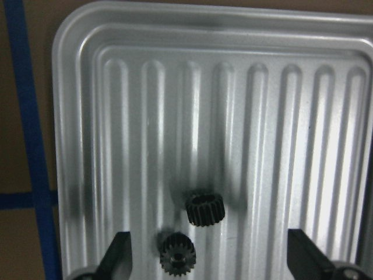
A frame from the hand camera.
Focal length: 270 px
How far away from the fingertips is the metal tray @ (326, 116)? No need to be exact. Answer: ~4 inches
